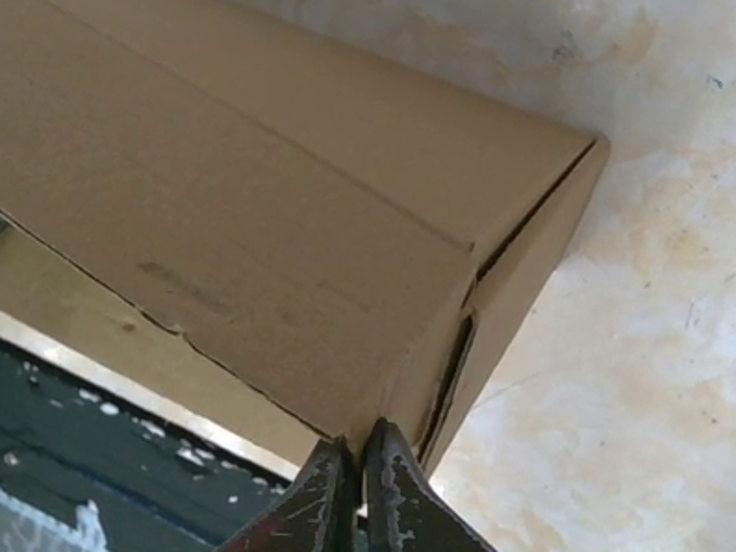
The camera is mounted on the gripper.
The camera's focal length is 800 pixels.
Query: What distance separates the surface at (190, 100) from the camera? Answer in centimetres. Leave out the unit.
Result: 16.4
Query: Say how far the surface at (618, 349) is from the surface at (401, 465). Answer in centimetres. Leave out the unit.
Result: 25.7
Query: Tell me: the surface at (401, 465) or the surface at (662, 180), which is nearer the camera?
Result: surface at (401, 465)
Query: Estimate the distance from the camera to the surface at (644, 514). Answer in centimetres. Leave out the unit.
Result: 37.2
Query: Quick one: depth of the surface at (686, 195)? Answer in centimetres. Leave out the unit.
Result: 31.7
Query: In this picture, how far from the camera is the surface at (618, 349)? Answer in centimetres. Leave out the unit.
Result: 35.0
